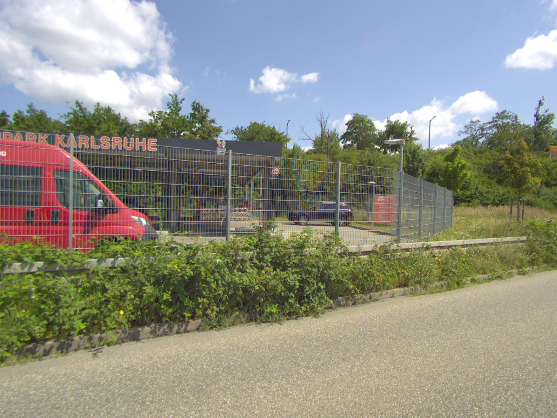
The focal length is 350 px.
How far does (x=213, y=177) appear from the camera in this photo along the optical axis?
33.4m

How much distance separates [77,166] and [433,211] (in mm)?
12143

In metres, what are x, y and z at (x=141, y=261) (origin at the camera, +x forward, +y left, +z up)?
(4.42, 1.77, -0.65)

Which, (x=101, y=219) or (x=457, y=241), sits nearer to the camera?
(x=101, y=219)

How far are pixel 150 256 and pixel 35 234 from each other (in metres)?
1.96

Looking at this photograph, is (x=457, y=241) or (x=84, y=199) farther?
(x=457, y=241)

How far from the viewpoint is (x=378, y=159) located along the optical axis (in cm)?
4377

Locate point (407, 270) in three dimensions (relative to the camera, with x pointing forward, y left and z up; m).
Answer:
(6.86, -2.46, -1.14)

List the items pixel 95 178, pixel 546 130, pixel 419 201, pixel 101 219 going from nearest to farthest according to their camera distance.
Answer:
pixel 101 219, pixel 95 178, pixel 419 201, pixel 546 130

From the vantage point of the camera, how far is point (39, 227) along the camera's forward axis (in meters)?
5.78

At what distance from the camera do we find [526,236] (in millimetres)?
10801

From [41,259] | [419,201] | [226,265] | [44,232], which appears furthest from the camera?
[419,201]

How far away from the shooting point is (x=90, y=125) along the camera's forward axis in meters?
45.8

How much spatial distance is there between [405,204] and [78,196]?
323 inches

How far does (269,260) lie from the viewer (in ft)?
18.0

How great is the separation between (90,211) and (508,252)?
10.1m

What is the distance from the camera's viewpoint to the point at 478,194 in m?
36.2

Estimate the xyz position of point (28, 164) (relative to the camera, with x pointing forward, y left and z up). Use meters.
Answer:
(5.65, 4.21, 0.72)

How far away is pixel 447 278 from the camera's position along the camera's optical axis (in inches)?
287

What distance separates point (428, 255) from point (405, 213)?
266 cm

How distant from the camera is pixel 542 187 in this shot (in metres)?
37.7

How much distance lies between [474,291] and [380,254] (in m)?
1.81

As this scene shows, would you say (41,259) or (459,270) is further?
(459,270)
